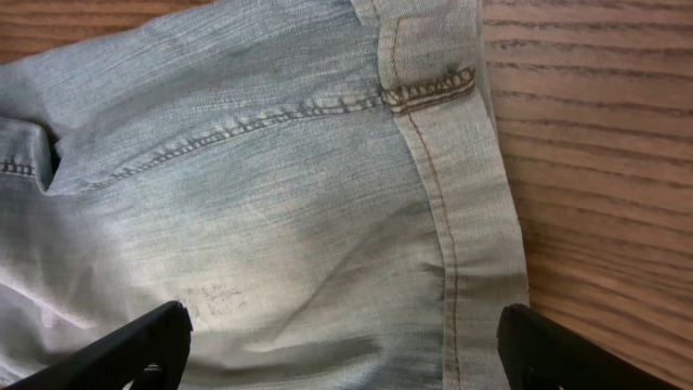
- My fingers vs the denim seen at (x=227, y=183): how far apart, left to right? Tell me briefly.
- Probably 61 mm left.
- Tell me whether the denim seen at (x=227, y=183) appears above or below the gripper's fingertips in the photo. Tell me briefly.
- The denim seen at (x=227, y=183) appears above the gripper's fingertips in the photo.
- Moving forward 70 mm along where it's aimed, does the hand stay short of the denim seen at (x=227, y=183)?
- yes
